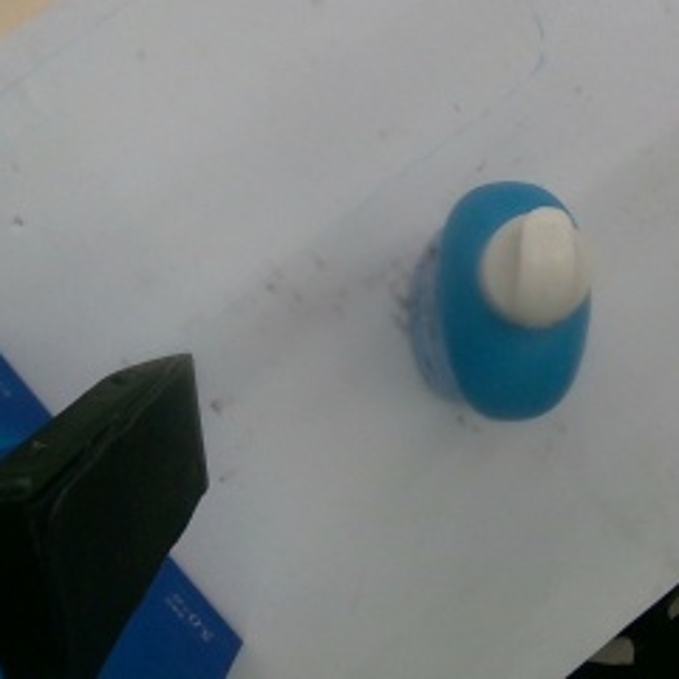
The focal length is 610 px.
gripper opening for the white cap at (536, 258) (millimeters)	29
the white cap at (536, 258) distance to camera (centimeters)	17.1
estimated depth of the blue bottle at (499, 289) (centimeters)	17.8
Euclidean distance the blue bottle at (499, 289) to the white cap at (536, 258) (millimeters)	14
